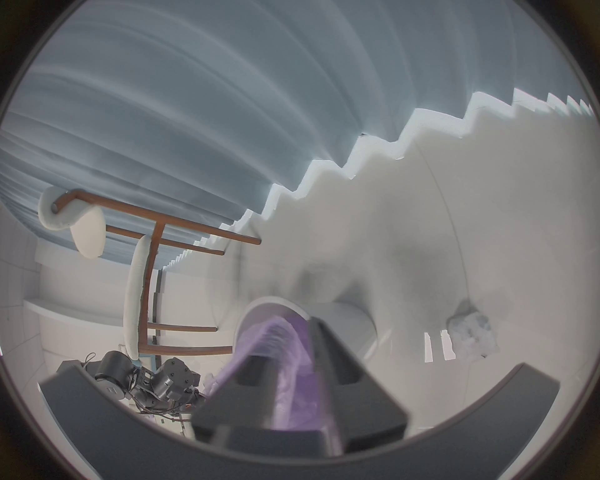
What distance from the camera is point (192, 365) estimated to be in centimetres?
93.3

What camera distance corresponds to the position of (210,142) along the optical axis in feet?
1.35

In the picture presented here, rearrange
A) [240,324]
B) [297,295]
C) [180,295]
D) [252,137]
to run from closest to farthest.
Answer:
[240,324] → [252,137] → [297,295] → [180,295]

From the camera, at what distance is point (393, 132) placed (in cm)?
32.2

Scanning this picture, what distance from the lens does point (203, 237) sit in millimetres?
1021

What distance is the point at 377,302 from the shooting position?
338mm

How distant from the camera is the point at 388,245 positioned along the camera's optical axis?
349 mm

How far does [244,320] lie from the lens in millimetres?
254

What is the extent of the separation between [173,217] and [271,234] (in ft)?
1.14

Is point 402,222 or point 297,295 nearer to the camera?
point 402,222

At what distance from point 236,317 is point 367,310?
58.3 cm

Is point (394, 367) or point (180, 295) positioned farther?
point (180, 295)

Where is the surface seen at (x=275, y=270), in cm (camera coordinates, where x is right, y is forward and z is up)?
(-8.3, 57.3, -10.6)

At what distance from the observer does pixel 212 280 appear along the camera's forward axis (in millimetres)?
891

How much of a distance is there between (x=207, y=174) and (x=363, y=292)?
57.5 cm

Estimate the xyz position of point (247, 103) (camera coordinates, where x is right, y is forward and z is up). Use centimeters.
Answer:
(-12.7, 31.4, 33.9)

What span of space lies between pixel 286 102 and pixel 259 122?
0.14 m

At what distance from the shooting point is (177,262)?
157.7cm

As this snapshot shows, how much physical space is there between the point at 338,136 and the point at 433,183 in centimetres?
26.1

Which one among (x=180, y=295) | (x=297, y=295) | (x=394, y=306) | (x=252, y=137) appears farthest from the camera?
(x=180, y=295)

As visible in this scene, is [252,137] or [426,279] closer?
[426,279]

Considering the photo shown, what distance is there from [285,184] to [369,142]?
0.30 meters

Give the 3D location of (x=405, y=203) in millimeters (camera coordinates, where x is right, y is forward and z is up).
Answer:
(253, 337, 90)
